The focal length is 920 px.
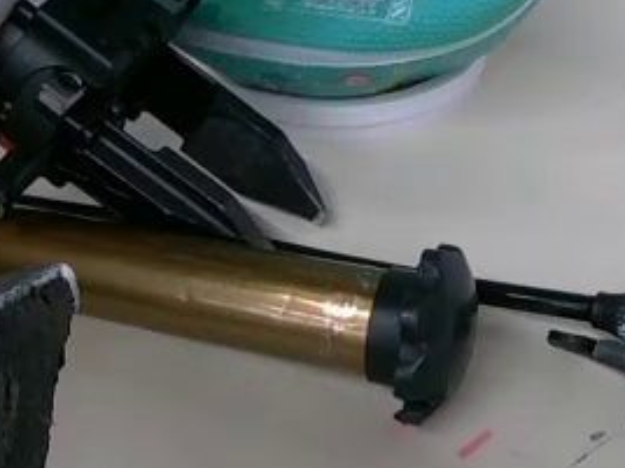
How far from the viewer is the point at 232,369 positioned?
25.4 cm

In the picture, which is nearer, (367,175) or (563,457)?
(563,457)

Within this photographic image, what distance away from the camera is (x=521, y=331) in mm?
257

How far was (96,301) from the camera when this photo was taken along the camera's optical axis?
0.875 ft

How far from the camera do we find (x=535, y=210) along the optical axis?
0.963 feet

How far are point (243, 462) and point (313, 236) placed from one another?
0.084 meters

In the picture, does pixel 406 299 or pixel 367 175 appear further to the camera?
pixel 367 175

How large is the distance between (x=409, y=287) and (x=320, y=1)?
0.112 metres

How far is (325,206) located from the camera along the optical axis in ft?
0.987

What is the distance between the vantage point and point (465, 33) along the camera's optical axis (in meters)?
0.294

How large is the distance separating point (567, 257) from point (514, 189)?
0.036 m

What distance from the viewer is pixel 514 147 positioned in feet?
1.053

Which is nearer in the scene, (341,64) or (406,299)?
(406,299)

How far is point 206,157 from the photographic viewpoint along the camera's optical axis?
0.303 metres

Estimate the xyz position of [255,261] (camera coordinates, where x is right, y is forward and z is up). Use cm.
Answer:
(-1.6, 25.5, -0.8)

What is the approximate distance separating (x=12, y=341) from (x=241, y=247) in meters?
0.178

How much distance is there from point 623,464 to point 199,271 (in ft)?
0.400

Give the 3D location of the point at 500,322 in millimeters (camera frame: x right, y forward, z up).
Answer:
(53, 261, -25)

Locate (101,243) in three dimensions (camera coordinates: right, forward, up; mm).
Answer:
(-62, 268, -3)

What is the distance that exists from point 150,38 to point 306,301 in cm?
9.2

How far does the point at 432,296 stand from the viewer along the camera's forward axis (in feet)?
0.760
